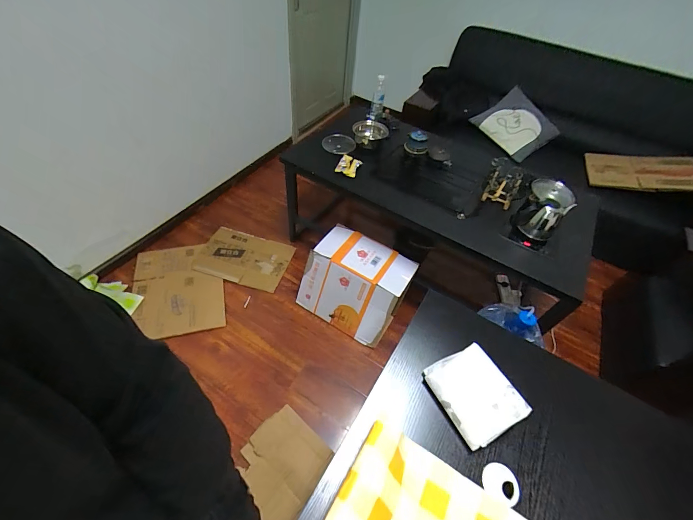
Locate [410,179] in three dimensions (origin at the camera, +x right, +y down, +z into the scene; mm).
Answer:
(264, -331, 1293)

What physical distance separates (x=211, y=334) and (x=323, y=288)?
19.76 inches

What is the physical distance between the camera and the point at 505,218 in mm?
1247

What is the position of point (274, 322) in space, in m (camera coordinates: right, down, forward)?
(-0.319, 0.274, 1.384)

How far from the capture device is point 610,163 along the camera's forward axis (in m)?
1.66

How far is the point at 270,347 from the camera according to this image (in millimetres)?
1310

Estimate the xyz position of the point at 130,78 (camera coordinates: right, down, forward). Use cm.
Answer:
(-66.1, -55.6, 96.2)

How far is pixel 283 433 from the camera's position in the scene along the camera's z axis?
1117 millimetres

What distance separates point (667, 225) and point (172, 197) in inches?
90.59

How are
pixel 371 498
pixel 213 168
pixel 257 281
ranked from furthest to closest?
pixel 257 281
pixel 213 168
pixel 371 498

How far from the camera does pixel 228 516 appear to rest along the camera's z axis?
34.2cm

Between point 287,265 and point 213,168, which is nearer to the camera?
point 213,168

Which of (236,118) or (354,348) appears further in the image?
(354,348)

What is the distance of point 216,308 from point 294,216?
1.915 feet

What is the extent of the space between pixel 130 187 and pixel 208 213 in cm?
35.6

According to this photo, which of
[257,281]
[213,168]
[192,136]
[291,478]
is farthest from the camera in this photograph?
[257,281]

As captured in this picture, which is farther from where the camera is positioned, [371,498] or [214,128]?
[214,128]

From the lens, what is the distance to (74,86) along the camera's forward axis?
3.528ft

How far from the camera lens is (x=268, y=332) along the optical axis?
4.434 ft

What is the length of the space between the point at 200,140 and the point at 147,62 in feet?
0.92

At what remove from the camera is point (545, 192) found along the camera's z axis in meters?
1.19

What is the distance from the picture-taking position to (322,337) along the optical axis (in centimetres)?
133.8

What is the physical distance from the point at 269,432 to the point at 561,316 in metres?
1.10
